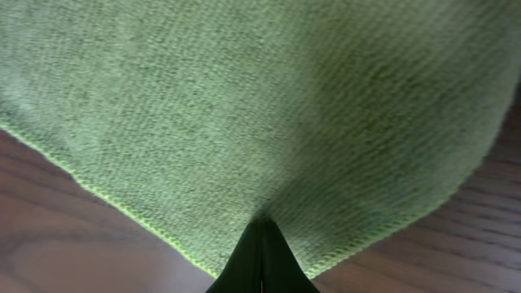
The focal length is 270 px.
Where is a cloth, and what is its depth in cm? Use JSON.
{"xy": [306, 111], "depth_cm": 7.9}
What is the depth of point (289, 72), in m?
0.076
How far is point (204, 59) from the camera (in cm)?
7.9
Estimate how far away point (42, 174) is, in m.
0.112
